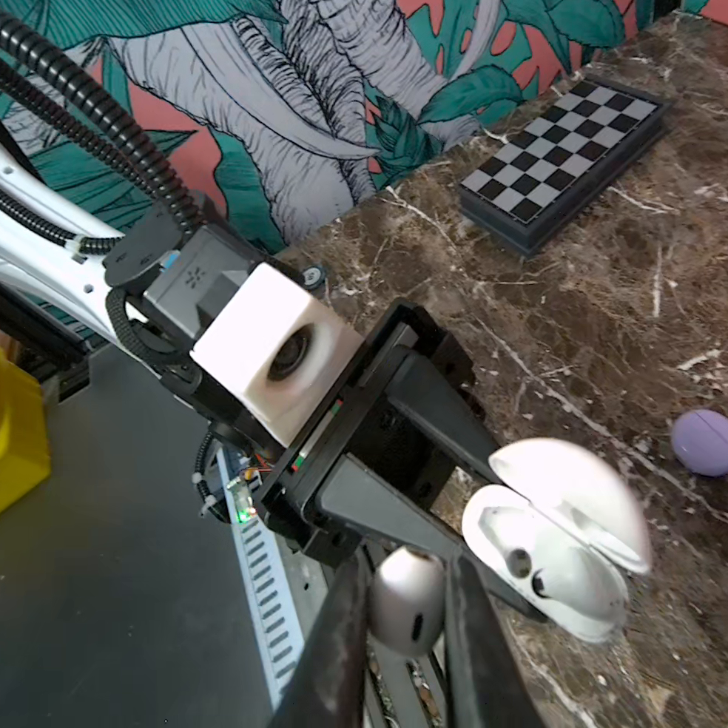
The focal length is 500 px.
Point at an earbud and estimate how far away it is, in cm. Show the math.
Location: (408, 584)
Endpoints: (369, 599), (444, 604)
Apparent span = sqrt((444 - 369)**2 + (604 - 599)**2) = 75 px
Physical span ~ 1.2 cm
Depth = focal length * physical span / apparent span = 500 * 1.2 / 75 = 8.0 cm
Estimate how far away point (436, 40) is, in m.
0.66
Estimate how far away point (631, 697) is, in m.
0.34
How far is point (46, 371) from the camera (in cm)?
69.4
